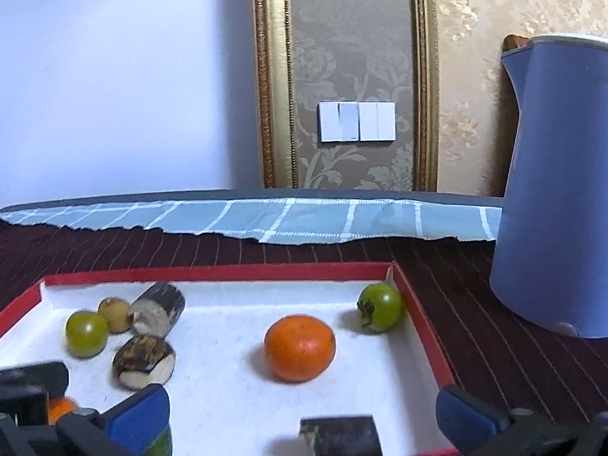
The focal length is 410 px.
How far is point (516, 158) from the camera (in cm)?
29.3
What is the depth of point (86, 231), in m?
0.525
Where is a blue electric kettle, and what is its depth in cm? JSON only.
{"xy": [580, 236], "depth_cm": 24.3}
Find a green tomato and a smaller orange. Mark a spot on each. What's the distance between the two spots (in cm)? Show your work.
Green tomato: pixel (380, 303), depth ≈ 27.0 cm
Smaller orange: pixel (298, 345), depth ≈ 22.9 cm
Difference across the image ≈ 5.9 cm
Depth difference = 27.0 - 22.9 = 4.1 cm
Straight-line distance = sqrt(difference across the image^2 + depth difference^2) = sqrt(5.9^2 + 4.1^2) = 7.2 cm
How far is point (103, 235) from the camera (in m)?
0.502
